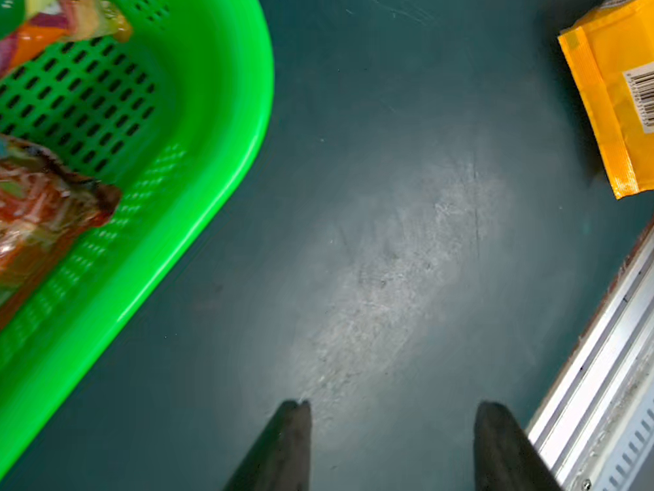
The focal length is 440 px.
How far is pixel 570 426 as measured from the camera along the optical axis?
36.1 cm

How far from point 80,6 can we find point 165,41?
0.035 m

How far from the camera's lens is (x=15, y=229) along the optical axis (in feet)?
0.642

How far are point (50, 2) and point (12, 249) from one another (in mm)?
91

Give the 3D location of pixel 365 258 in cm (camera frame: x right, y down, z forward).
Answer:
(2.8, 0.7, 29.5)

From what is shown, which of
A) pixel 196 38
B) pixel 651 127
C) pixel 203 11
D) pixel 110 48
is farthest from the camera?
pixel 651 127

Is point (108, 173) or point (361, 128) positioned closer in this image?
point (108, 173)

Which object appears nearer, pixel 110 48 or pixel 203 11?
pixel 203 11

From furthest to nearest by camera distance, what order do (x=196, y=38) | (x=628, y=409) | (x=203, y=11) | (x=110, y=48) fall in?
(x=628, y=409) > (x=110, y=48) > (x=196, y=38) > (x=203, y=11)

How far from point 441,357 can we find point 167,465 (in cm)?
18.0

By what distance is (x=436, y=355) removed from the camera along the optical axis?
32.0cm

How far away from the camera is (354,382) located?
308mm

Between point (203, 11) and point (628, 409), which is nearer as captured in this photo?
point (203, 11)

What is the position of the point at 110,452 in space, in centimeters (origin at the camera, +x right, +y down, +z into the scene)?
(-11.4, 10.3, 27.9)

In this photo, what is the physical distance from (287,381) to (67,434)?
0.115 meters

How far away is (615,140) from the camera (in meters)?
0.292

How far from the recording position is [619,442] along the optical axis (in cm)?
37.8

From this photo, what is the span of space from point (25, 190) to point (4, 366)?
6.4 cm

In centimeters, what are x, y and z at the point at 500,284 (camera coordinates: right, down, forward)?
(13.3, 2.7, 32.4)

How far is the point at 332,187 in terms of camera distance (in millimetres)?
281

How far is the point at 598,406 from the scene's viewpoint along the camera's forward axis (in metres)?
0.366

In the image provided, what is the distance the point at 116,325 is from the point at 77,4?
135 millimetres

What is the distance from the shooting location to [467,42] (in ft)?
0.932
